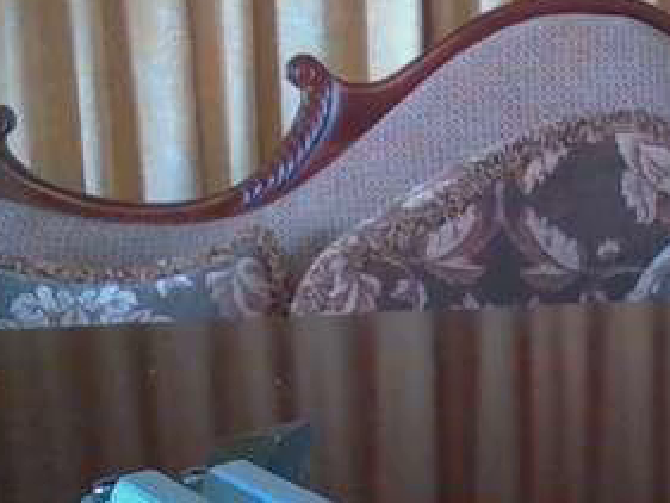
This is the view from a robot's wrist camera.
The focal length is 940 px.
Operator: How far away from the viewer does the spot at (249,351) sit? In meters, please.
Robot: 0.52 m
Operator: Please report the distance between the lens and the spot at (344,51). In meters, please.
Robot: 2.24 m
Operator: What's the range from the camera to the spot at (46,44)? In meters, please.
Robot: 2.27 m
Operator: Pick the nearer of the spot at (3,5) and the spot at (287,301).
Robot: The spot at (287,301)
Operator: How much distance separates the camera from the spot at (220,287)? In meters, please.
Robot: 1.56 m
Operator: The spot at (659,225): more than 2.2 m from the lens or not?
Robot: No
Operator: Length of the straight line joining the spot at (3,5) and the spot at (46,44)? In meters, please.
Robot: 0.12 m
